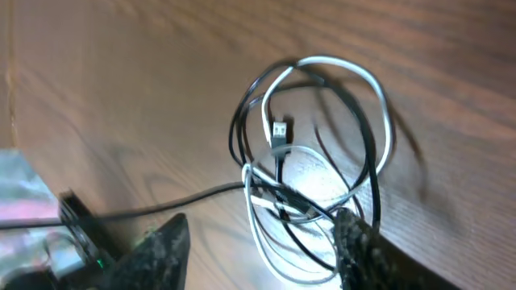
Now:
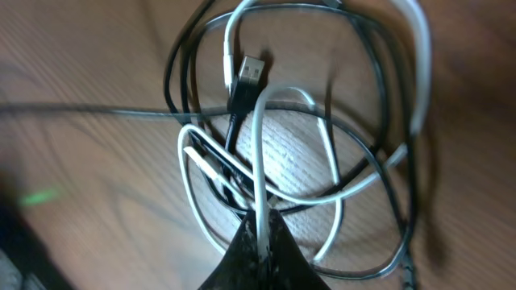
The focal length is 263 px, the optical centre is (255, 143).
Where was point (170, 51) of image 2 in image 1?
[230, 125]
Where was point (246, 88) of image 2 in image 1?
[279, 140]
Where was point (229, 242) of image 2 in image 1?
[286, 249]
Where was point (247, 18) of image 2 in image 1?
[273, 97]
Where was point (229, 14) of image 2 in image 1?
[262, 96]
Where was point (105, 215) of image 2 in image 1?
[195, 244]
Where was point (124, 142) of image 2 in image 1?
[204, 187]
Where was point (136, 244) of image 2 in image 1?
[219, 263]
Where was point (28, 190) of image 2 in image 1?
[139, 235]
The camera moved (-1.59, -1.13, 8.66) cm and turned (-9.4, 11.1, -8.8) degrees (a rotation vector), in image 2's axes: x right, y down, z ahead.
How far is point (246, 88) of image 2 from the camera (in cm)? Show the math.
Match in image 1: (279, 140)
Lens distortion: small
With the camera's turn undone = (279, 140) rotated by (9.4, -11.1, 8.8) degrees = (232, 96)
Disparity in x = 232 - 246 = -14 px
Pixels from centre = 232 - 255 = -23 px
Depth = (focal length * move right - pixels from centre * move ahead) / disparity = (263 * (-1.59) - (-23) * 8.66) / (-14) = (-418.17 - (-199.18)) / (-14) = -218.99 / (-14) = 15.6 cm
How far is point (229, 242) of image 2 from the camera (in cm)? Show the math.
Match in image 1: (286, 249)
Lens distortion: small
With the camera's turn undone = (286, 249) rotated by (9.4, -11.1, 8.8) degrees = (222, 201)
Disparity in y = 201 - 242 = -41 px
Pixels from centre = 201 - 143 = 58 px
Depth = (focal length * move down - pixels from centre * move ahead) / disparity = (263 * (-1.13) - 58 * 8.66) / (-41) = (-297.19 - 502.28) / (-41) = -799.47 / (-41) = 19.5 cm
